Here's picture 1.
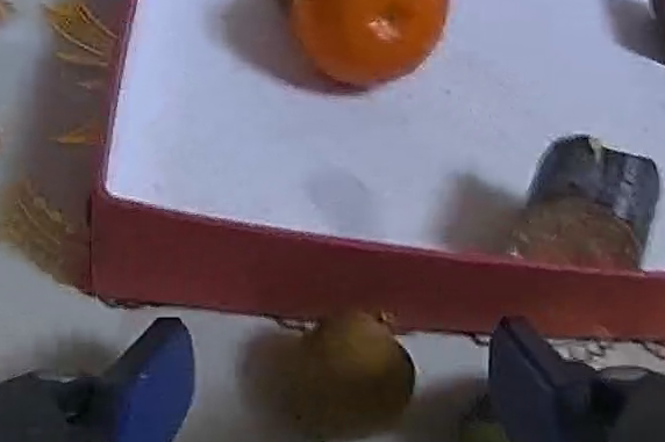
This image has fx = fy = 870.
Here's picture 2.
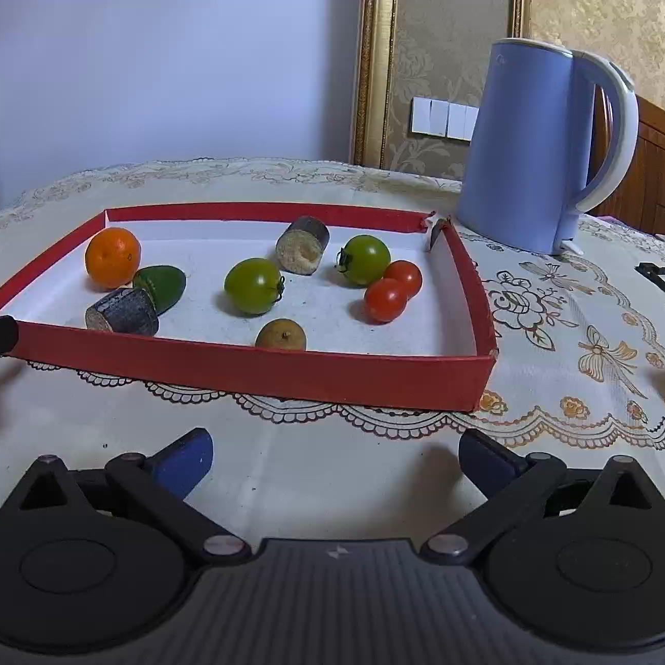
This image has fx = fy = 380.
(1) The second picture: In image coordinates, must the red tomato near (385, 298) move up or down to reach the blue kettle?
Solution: Up
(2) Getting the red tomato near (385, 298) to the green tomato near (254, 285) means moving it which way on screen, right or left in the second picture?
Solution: Left
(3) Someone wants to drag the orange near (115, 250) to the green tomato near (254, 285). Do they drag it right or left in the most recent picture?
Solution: Right
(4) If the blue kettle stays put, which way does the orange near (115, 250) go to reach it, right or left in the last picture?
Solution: Right
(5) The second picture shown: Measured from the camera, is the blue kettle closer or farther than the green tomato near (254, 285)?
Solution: Farther
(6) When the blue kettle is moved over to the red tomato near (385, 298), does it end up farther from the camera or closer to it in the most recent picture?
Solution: Closer
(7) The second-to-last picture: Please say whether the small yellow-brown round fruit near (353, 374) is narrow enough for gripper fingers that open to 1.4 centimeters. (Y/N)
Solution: N
